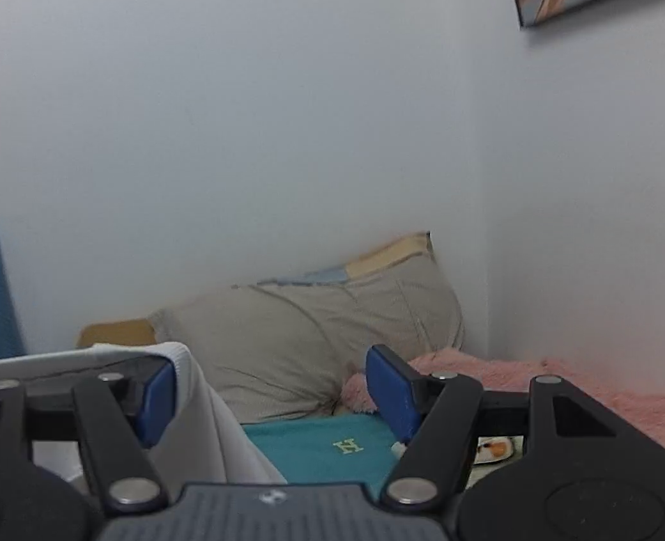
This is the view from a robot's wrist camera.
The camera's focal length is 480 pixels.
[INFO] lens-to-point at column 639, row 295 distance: 72.9 cm.
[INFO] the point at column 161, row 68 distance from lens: 102.8 cm.
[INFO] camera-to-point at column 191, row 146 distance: 108.2 cm.
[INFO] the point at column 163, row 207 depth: 109.6 cm.
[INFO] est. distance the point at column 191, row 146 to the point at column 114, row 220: 26.9 cm.
